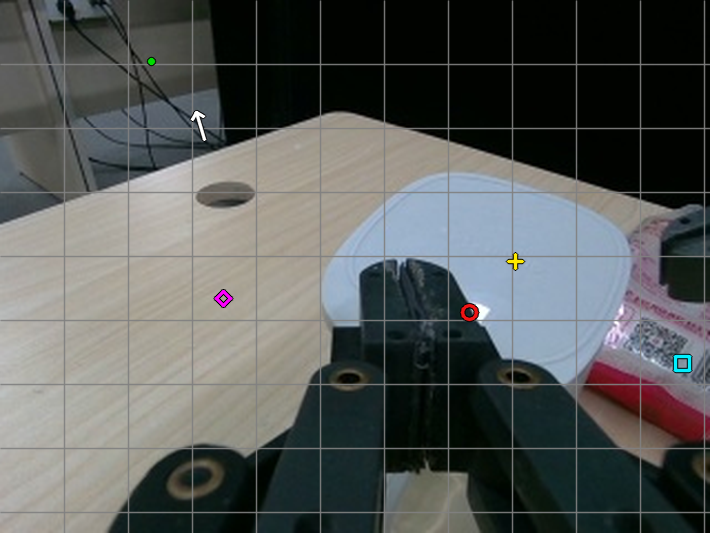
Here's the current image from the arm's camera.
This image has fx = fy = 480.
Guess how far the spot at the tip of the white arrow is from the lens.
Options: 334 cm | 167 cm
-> 167 cm
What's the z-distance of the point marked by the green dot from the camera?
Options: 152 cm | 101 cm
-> 152 cm
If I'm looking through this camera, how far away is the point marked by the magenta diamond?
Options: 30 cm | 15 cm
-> 30 cm
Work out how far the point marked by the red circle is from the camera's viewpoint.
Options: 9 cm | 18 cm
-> 9 cm
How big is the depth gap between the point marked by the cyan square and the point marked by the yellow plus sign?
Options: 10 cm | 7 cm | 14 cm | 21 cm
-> 7 cm
